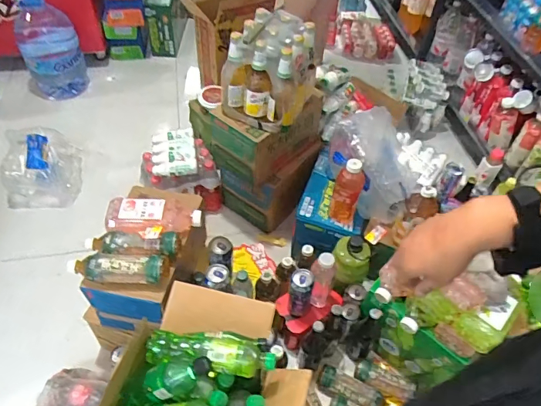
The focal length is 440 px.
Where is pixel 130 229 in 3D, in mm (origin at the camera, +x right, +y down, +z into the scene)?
(-324, 62, 1016)

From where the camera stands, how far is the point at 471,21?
1784 millimetres

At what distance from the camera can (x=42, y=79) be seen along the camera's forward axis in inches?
74.45

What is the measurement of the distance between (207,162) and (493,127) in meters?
1.060

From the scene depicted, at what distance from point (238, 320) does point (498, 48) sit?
58.19 inches

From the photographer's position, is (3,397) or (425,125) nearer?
(3,397)

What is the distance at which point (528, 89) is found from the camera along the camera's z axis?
4.977 feet

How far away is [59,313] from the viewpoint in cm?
138.8

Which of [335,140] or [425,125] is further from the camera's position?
[425,125]

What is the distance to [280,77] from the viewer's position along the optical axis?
3.634 feet

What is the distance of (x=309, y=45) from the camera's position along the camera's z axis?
1.185 metres

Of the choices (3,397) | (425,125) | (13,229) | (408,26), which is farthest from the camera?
(408,26)

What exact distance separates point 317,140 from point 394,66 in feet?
3.105

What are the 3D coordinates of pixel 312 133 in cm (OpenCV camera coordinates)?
(13.9, -23.2, 145.9)

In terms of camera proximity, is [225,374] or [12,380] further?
[12,380]

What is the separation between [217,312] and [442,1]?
1.822m

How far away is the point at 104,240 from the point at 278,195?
63.4 centimetres

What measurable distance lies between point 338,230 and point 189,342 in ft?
2.123

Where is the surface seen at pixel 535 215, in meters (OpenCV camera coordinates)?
(0.248, 0.012, 0.412)

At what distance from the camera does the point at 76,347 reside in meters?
1.370

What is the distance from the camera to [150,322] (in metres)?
1.039

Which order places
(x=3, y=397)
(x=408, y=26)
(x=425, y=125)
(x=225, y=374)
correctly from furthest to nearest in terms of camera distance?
1. (x=408, y=26)
2. (x=425, y=125)
3. (x=3, y=397)
4. (x=225, y=374)

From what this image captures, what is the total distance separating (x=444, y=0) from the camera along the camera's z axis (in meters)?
2.004
